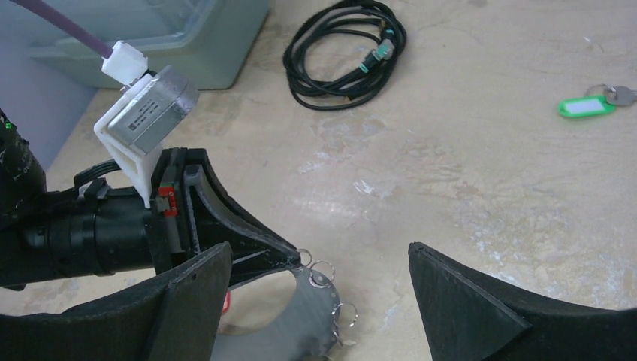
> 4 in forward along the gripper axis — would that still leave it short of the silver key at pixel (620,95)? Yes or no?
Yes
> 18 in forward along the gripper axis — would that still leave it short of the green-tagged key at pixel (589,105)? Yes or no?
No
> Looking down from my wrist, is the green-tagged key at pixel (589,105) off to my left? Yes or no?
No
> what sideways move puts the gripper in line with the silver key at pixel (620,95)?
283 mm right, approximately.
